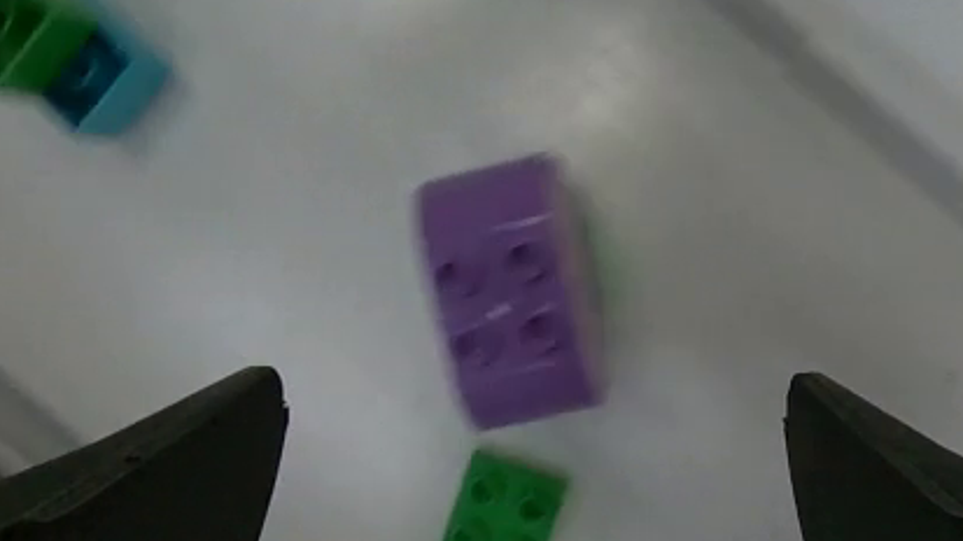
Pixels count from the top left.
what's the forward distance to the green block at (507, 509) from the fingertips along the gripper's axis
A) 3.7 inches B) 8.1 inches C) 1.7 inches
C
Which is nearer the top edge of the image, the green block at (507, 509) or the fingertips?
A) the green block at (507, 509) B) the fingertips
B
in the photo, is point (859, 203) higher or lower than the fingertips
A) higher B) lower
A
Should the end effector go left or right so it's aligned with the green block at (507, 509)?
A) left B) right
A
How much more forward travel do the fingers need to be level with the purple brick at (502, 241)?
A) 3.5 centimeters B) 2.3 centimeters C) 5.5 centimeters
C
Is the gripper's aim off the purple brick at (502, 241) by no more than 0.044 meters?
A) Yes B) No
A
